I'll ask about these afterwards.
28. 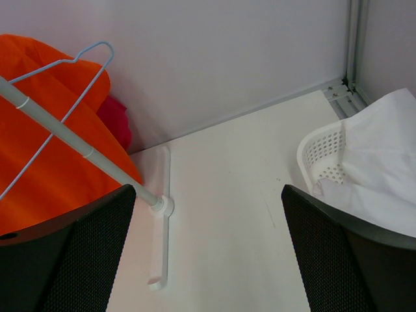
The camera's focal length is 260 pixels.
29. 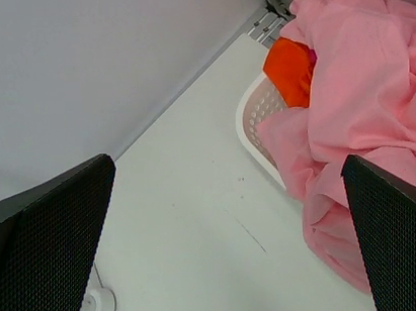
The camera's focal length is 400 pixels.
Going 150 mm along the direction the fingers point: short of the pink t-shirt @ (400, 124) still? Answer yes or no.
no
